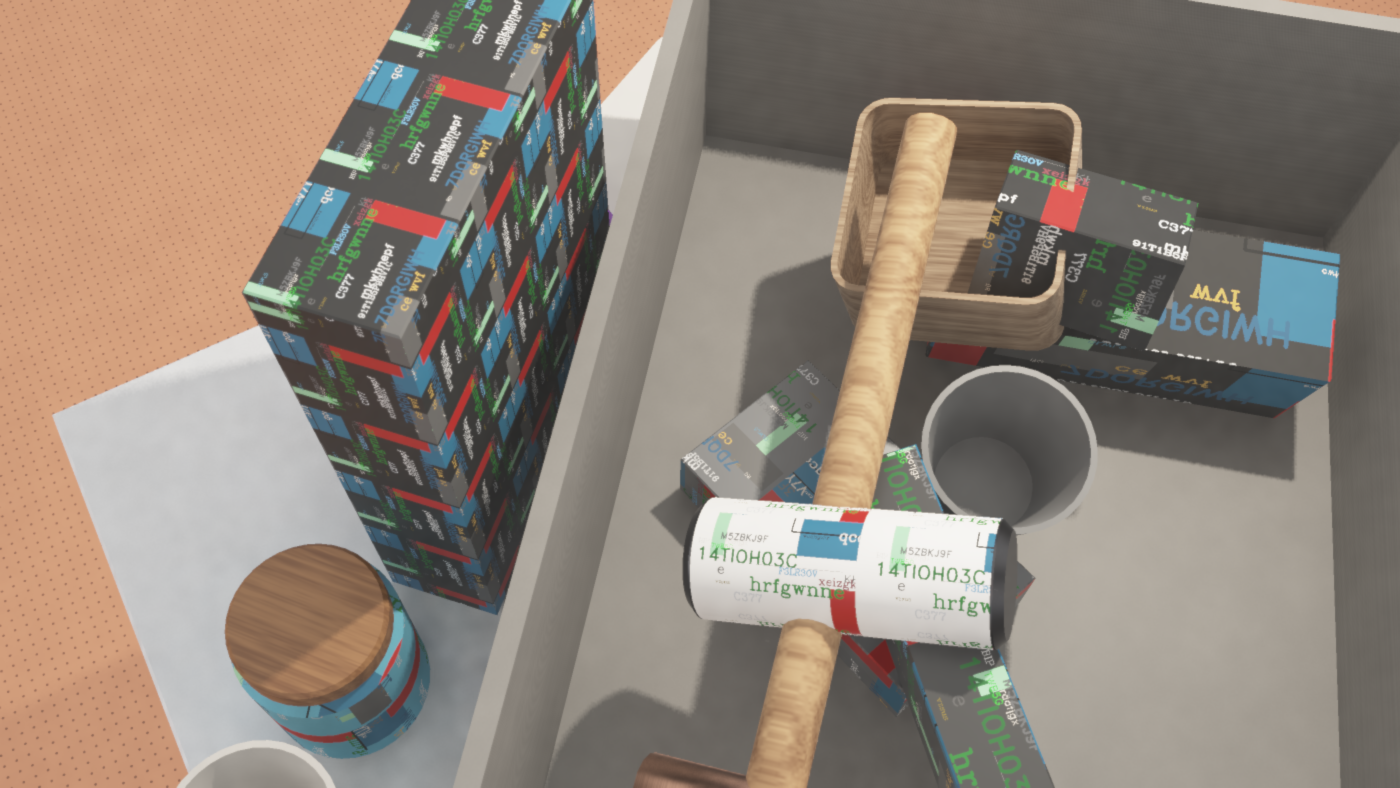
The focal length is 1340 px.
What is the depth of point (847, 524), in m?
0.550
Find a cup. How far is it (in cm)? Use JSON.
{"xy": [1009, 448], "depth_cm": 68.2}
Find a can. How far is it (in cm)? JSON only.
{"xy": [854, 570], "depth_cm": 53.9}
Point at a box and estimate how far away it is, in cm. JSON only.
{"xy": [446, 280], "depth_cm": 47.4}
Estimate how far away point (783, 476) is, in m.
0.687
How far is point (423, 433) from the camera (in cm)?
51.1
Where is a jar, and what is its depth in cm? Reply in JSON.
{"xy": [328, 650], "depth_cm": 57.8}
